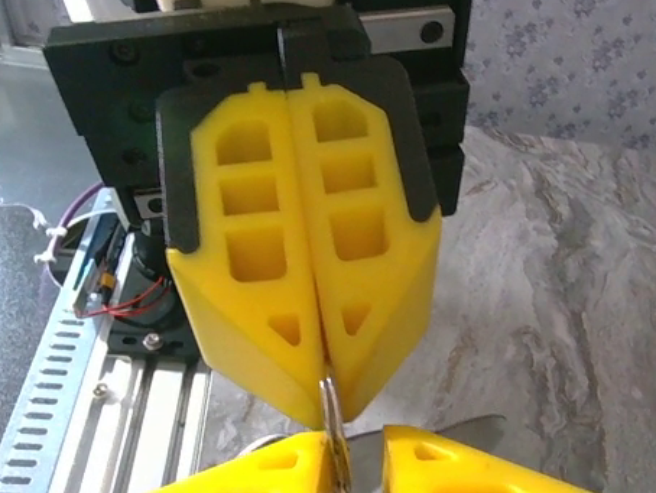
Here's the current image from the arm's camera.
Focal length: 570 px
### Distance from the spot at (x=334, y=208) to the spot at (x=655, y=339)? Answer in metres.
0.529

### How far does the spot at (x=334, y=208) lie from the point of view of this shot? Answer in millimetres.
104

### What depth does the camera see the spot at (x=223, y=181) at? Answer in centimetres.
10.7

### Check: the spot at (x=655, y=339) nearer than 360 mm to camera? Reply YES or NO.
NO

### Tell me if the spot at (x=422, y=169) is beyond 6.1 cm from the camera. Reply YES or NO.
YES

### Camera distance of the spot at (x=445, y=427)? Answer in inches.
17.1

